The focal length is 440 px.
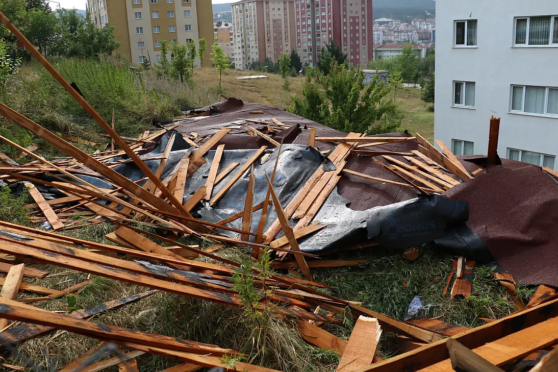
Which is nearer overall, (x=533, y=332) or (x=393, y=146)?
(x=533, y=332)

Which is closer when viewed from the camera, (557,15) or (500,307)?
(500,307)

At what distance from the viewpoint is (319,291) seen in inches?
147

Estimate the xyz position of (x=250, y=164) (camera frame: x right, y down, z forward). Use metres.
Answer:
(-0.39, -0.31, 6.08)

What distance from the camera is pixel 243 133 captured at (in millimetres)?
8007

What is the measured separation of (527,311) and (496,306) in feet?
3.30

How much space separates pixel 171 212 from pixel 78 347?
1.72 m

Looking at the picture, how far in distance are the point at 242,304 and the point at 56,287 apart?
5.68 feet

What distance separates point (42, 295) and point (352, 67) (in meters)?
16.4

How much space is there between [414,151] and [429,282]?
2.58 meters

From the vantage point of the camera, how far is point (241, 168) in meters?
6.01

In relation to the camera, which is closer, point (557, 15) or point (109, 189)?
point (109, 189)

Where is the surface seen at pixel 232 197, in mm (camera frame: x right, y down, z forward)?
(-598, 144, 5599)

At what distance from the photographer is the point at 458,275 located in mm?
3984

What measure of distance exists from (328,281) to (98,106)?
298 inches

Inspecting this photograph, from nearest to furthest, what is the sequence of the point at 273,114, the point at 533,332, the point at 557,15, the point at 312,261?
the point at 533,332
the point at 312,261
the point at 273,114
the point at 557,15

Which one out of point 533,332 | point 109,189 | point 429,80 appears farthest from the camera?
point 429,80

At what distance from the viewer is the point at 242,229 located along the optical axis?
15.3 feet

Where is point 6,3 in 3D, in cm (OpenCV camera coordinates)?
(-1352, -905, 2171)

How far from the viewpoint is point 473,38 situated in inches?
679

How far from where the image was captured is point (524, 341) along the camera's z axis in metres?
2.40

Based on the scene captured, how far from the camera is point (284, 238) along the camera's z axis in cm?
448

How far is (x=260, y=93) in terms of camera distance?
33809 millimetres
